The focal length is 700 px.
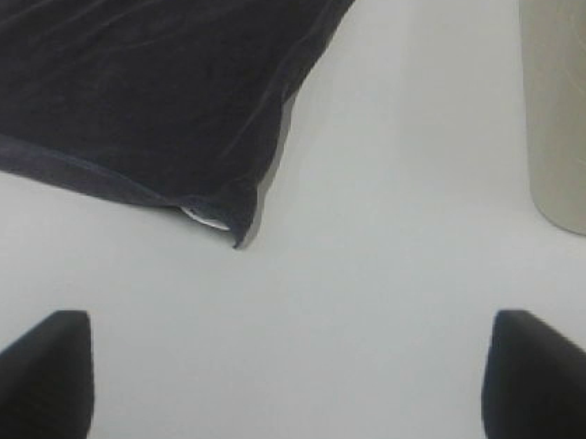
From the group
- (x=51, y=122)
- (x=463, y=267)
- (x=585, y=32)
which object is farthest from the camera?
(x=51, y=122)

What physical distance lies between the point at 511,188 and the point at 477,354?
126 mm

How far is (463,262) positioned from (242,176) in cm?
15.1

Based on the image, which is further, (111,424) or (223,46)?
(223,46)

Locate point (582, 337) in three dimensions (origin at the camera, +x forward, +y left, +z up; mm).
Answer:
(393, -159, -65)

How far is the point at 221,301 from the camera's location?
0.409 meters

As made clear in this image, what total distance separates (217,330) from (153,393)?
0.048 m

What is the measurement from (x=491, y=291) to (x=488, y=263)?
0.020 metres

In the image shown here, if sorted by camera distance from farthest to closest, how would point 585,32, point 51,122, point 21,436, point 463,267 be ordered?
point 51,122, point 463,267, point 585,32, point 21,436

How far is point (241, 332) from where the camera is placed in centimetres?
39.6

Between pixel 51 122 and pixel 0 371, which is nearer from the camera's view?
pixel 0 371

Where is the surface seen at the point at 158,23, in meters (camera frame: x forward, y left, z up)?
(0.569, 0.111, 0.162)

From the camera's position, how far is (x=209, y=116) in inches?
19.74

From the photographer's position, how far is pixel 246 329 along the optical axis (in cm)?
39.8

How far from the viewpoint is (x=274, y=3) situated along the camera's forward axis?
58.6 centimetres

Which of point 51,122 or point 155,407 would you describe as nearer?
point 155,407

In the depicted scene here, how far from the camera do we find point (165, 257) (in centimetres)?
42.8

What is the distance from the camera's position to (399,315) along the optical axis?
1.320 feet

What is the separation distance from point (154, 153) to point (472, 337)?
239mm

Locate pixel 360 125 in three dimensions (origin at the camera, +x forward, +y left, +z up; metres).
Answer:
(0.498, -0.048, 0.068)

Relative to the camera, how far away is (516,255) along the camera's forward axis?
42.8cm

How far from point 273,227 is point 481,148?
158 millimetres

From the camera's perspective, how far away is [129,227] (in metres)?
0.444
